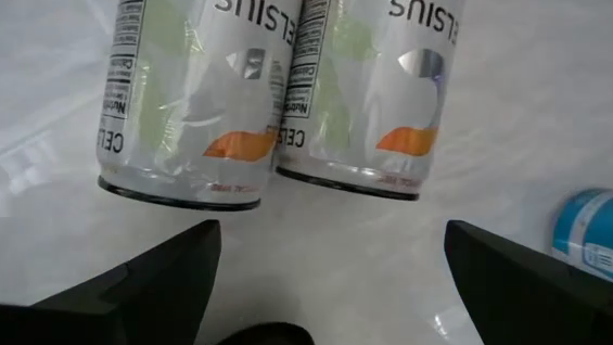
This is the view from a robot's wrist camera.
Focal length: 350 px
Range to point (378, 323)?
Approximately 17.8 centimeters.
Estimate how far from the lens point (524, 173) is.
Estimated at 18.7 centimeters.
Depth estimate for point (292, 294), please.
I'd estimate 16.6 centimeters.
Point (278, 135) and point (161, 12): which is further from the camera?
Point (278, 135) lies farther out.
